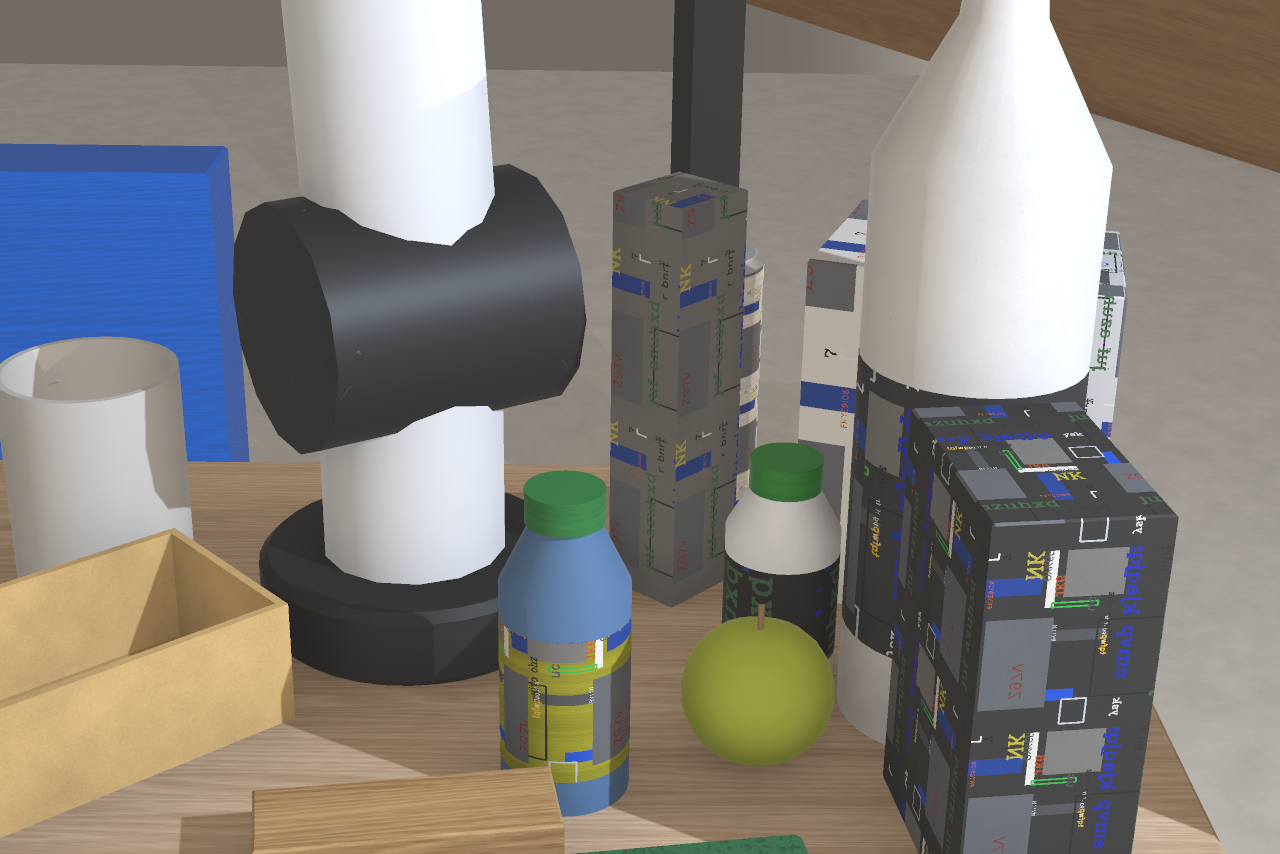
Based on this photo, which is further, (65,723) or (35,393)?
(35,393)

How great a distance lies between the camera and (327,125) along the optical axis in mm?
763

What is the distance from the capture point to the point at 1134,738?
655mm

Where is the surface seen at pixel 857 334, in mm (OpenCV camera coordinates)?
(93, -40, 838)

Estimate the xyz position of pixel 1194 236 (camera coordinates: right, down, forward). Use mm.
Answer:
(1145, -393, 4037)

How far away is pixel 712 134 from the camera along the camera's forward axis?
2148 mm

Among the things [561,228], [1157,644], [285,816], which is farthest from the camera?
[561,228]

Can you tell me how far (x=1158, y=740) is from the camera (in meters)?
0.790

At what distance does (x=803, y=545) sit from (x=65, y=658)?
0.310 meters

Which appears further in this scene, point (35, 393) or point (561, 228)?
point (35, 393)

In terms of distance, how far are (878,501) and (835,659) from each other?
119 mm

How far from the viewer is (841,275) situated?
830mm

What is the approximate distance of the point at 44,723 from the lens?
714mm

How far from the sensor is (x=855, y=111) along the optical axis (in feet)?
16.219

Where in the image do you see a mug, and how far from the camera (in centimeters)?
(91, 447), 81.3 centimeters

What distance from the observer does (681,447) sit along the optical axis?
2.806ft

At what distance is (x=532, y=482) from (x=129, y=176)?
1420mm

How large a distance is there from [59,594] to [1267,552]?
221.8 centimetres
